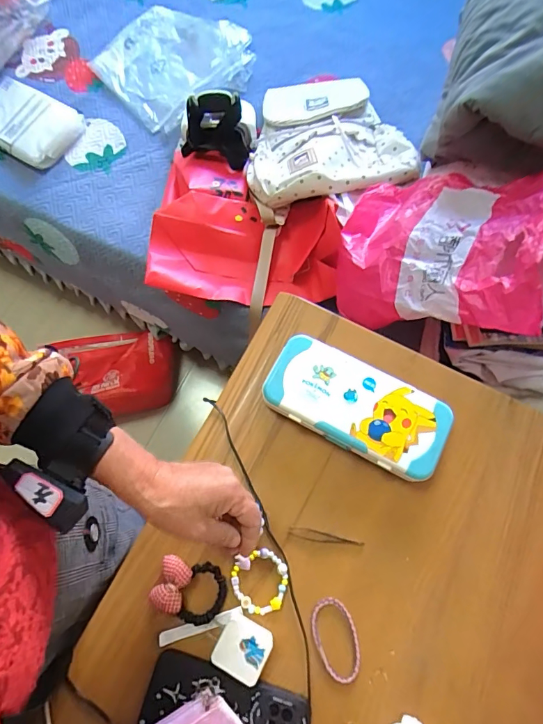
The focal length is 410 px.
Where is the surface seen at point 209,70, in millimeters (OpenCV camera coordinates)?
(-145, -676, 963)

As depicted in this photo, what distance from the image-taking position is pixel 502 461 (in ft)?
1.607

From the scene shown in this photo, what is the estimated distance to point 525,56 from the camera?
21.67 inches

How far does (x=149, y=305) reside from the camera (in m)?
1.049

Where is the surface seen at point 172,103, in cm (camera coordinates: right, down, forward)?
(-23.1, -60.8, 97.5)

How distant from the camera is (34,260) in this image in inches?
44.31

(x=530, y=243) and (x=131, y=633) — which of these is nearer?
(x=131, y=633)

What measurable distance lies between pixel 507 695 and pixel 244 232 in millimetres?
797

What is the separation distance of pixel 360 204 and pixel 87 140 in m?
0.668

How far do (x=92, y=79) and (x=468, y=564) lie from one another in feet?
3.942

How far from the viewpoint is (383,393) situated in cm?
47.4

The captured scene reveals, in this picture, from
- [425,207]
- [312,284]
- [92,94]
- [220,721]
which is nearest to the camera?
[220,721]

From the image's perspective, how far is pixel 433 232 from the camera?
0.594 meters

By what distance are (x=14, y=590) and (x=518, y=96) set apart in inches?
31.01

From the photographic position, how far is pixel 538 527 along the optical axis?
0.468 meters

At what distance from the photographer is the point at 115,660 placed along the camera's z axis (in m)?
0.435

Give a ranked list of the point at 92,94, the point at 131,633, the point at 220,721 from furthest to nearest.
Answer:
the point at 92,94 → the point at 131,633 → the point at 220,721

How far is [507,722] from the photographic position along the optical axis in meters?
0.406

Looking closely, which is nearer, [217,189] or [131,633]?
[131,633]

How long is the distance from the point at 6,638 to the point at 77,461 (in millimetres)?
130

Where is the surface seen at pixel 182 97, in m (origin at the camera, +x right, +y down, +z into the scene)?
(-0.206, -0.612, 0.961)

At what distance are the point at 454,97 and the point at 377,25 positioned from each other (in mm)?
587

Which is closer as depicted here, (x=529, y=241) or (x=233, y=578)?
(x=233, y=578)
